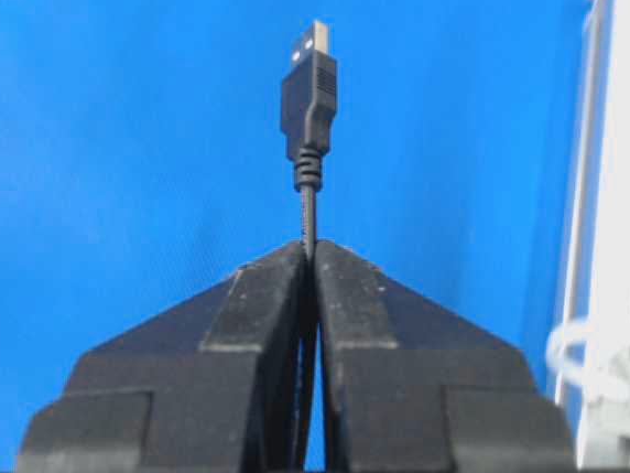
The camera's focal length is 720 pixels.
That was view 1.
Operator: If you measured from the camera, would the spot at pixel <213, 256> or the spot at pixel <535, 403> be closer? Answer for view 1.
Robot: the spot at pixel <535, 403>
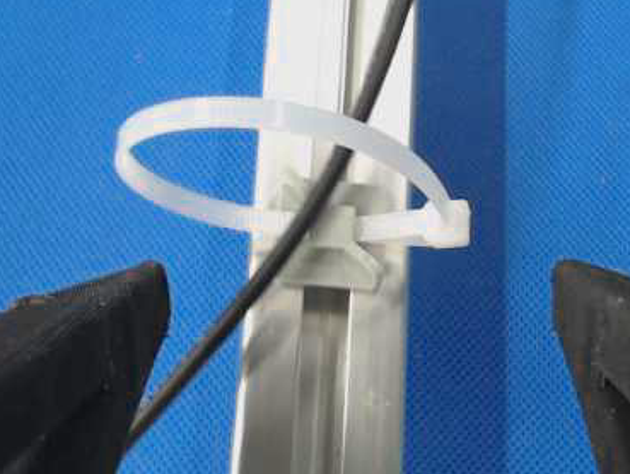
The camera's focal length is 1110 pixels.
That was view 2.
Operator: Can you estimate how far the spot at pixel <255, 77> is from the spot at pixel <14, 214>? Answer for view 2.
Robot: 5.9 centimeters
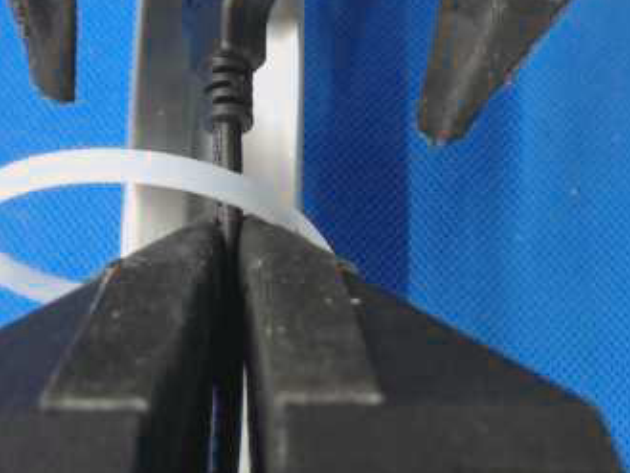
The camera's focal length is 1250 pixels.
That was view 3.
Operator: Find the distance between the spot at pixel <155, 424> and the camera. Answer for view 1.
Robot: 6.8 centimeters
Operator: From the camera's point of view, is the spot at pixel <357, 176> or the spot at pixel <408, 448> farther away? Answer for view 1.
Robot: the spot at pixel <357, 176>
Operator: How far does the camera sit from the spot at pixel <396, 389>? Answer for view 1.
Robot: 7.4 centimeters
